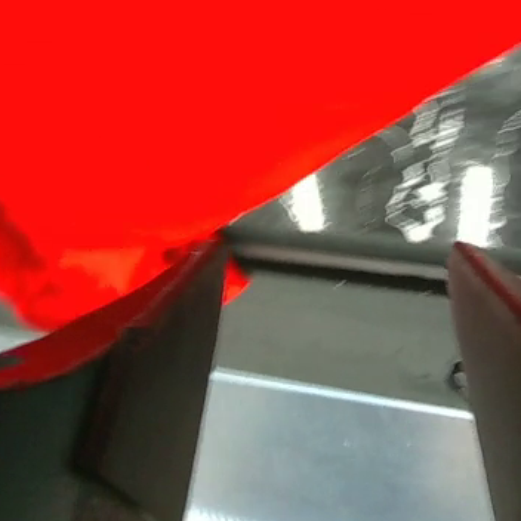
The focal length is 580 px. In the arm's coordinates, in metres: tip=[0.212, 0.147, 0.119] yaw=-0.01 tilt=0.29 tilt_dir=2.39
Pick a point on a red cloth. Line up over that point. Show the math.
Red cloth: at (136, 22)
Where the gripper would land: (397, 58)
Offset right in the image: about -0.114 m
Offset up in the image: about 0.007 m
Image right, in the arm's axes = (cos(yaw), sin(yaw)) = (cos(-0.01), sin(-0.01)) = (1.000, -0.010)
Image up, in the arm's axes = (-sin(yaw), cos(yaw)) = (0.010, 1.000)
Move = offset right * image right + offset up * image up = -0.114 * (1.000, -0.010) + 0.007 * (0.010, 1.000) = (-0.114, 0.008) m
New position = tip + move = (0.212, 0.147) + (-0.114, 0.008) = (0.098, 0.155) m
Distance to move = sqrt((-0.114)^2 + 0.008^2) = 0.114 m
Lined up before moving (within 0.02 m)? 0.114 >= 0.02, so no
